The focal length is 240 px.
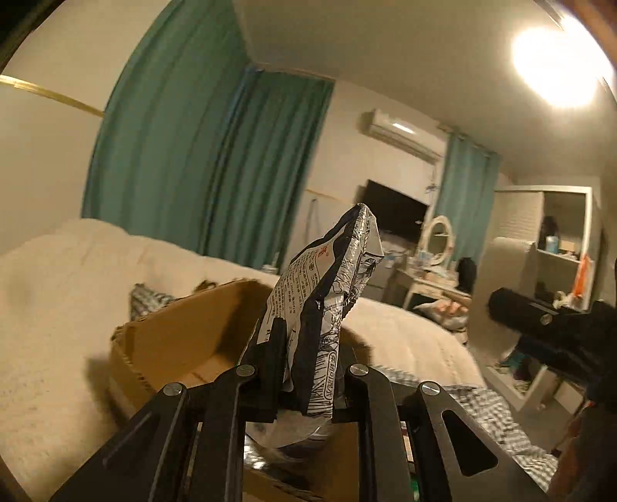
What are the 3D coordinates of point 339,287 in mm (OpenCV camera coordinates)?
(16, 9, 94)

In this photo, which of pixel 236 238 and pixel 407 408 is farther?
pixel 236 238

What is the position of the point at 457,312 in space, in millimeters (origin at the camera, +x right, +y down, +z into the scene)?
(1213, 370, 1490)

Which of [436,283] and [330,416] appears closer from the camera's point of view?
[330,416]

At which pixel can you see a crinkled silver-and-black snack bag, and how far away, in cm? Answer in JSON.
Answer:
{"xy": [328, 301], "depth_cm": 9.0}

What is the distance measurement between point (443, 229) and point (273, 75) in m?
2.461

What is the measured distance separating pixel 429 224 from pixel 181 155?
2344mm

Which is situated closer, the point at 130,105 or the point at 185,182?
the point at 130,105

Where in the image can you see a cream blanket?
(58, 309)

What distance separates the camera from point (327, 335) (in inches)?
3.27

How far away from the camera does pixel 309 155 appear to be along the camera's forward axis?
211.0 cm

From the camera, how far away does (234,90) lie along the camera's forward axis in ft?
5.802

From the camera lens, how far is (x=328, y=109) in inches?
80.02

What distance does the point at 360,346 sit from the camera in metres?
0.322

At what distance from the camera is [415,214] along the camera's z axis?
2189 millimetres

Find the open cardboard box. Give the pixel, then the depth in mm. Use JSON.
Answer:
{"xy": [181, 348], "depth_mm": 256}

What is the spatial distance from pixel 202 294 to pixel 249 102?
8.019 ft

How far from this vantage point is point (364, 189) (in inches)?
85.79

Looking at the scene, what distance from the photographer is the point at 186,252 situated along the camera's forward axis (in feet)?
2.223

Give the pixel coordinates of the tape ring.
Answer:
(503, 267)

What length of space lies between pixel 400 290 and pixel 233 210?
177.6 centimetres
